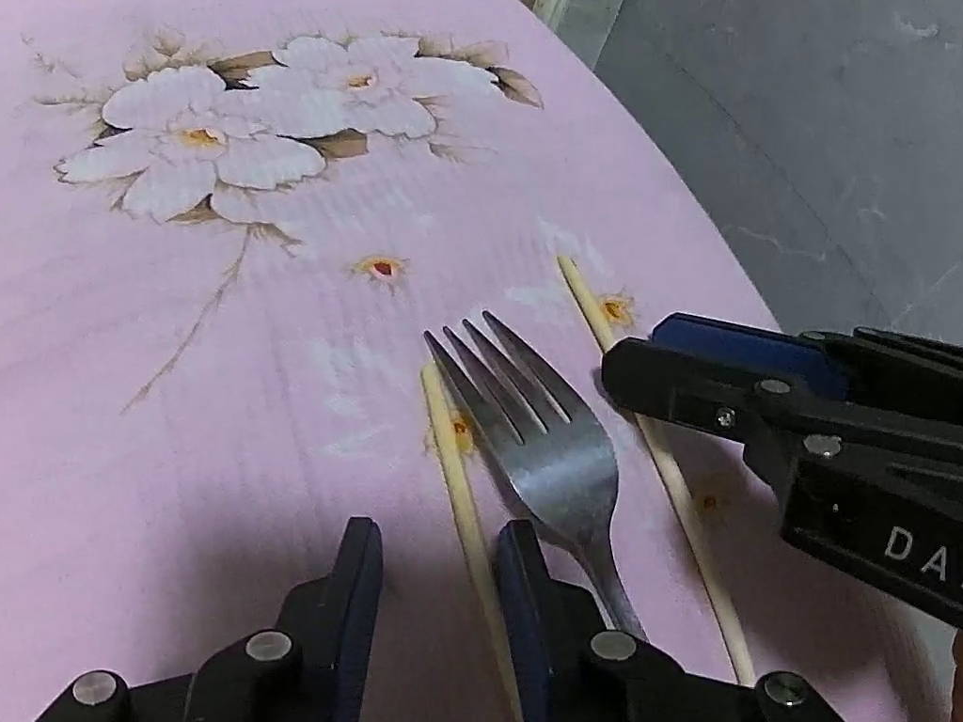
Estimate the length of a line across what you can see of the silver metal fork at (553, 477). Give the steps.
Actual size ≈ 2.8 cm
Endpoints: (504, 502), (613, 448)
Size in pixels = √((613 − 504)² + (502 − 448)²) = 122 px
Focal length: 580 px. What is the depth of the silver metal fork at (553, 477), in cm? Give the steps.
Depth = focal length × actual size ÷ size in pixels = 580 × 2.8 ÷ 122 = 13.3 cm
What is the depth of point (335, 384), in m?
0.14
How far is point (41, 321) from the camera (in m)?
0.13
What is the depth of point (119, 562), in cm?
10.6
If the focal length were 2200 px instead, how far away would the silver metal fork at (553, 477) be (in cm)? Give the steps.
Depth = focal length × actual size ÷ size in pixels = 2200 × 2.8 ÷ 122 = 50.5 cm
